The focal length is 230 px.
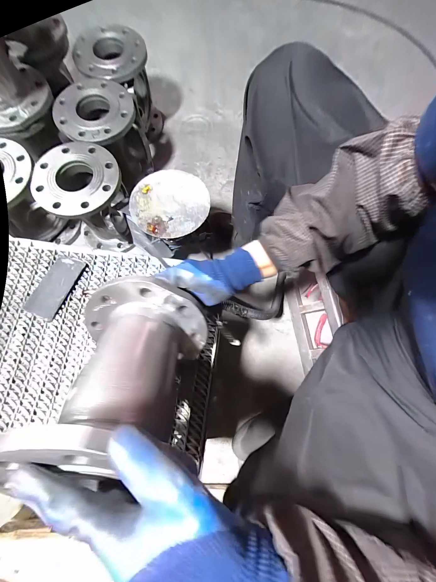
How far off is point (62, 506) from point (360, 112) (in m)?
0.537

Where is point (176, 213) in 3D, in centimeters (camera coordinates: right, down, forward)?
(-8.6, -16.3, 49.1)

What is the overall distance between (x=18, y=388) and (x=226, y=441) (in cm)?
47.2

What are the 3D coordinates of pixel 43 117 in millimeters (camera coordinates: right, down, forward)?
(-418, -415, 558)

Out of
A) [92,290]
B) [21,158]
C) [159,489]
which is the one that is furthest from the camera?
[21,158]

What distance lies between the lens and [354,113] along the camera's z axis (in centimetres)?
33.4

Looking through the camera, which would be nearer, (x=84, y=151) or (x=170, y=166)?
(x=84, y=151)

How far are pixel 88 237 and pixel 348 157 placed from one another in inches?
27.75

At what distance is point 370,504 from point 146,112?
1098 millimetres

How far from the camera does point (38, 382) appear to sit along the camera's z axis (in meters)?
0.443

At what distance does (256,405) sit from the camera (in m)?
0.611

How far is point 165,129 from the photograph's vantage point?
825 mm

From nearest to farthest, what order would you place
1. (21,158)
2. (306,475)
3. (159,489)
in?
(159,489) → (306,475) → (21,158)

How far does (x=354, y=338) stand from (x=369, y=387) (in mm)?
73

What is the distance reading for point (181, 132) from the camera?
0.850m

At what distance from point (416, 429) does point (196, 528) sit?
26.3 centimetres

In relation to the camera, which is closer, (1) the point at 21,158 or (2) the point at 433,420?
(2) the point at 433,420

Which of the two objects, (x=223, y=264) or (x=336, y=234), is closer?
(x=336, y=234)

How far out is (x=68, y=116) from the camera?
55.6 cm

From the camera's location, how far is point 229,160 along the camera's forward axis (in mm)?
825

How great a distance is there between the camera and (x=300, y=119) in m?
0.295

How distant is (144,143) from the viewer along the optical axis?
686mm

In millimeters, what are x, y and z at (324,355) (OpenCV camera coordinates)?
(186, 113, 407)
